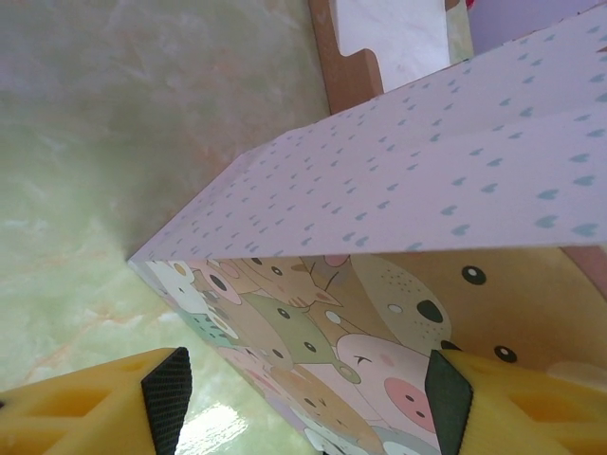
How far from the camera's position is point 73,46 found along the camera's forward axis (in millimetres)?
201

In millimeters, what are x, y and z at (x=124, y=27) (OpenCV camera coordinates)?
(-107, -119, 221)

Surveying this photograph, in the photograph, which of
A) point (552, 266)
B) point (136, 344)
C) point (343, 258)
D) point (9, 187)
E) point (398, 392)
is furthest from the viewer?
point (136, 344)

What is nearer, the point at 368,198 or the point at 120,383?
the point at 120,383

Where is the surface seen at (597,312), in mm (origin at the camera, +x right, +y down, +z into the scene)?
(49, 14, 62)

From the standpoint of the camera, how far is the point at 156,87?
0.231m

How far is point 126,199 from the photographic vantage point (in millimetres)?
214

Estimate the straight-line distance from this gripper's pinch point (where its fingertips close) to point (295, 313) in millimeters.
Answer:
40

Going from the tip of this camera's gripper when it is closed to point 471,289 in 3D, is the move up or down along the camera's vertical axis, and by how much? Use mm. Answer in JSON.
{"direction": "up", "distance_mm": 17}

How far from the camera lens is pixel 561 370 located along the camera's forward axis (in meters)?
0.072

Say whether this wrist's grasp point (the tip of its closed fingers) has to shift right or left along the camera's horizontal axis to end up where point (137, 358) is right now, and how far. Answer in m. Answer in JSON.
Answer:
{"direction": "left", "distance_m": 0.038}

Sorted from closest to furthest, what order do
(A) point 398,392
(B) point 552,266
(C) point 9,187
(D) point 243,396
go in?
(B) point 552,266, (A) point 398,392, (C) point 9,187, (D) point 243,396

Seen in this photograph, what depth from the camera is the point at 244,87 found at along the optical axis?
278 mm

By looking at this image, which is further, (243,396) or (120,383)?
(243,396)

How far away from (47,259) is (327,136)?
0.500 feet

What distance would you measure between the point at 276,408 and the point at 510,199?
0.783 feet

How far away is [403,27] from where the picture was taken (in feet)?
1.337

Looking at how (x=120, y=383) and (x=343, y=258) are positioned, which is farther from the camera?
(x=343, y=258)

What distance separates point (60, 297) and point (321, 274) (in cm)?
15.3

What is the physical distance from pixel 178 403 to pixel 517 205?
3.51 inches

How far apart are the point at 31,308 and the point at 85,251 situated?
3.6 centimetres

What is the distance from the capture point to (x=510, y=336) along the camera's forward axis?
0.076 meters

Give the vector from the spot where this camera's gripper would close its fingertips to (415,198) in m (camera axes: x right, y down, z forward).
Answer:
(0.028, -0.037, 0.002)

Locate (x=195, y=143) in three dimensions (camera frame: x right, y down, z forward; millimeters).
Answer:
(-71, -55, 247)

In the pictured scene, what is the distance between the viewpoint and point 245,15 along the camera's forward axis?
28.5cm

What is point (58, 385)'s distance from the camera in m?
0.070

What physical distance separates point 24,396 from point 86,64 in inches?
7.78
